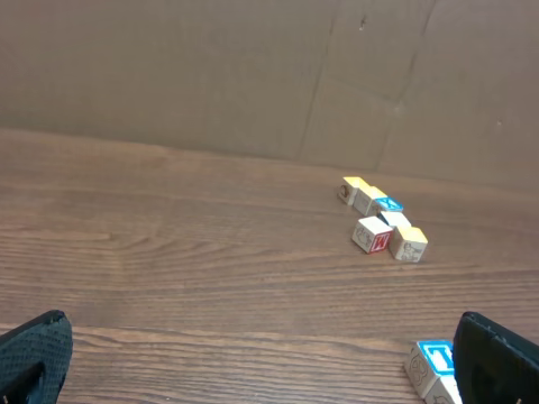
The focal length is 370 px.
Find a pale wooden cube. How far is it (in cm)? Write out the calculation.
Location: (409, 242)
Edge pixels: (402, 261), (414, 227)
Apparent span = sqrt((414 - 402)^2 + (261 - 227)^2) = 36 px
True span ≈ 4.3 cm
Depth = focal length * true span / apparent span = 370 * 4.3 / 36 = 44.2 cm
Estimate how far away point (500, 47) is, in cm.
56.7
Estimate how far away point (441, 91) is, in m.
0.60
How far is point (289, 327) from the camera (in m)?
0.32
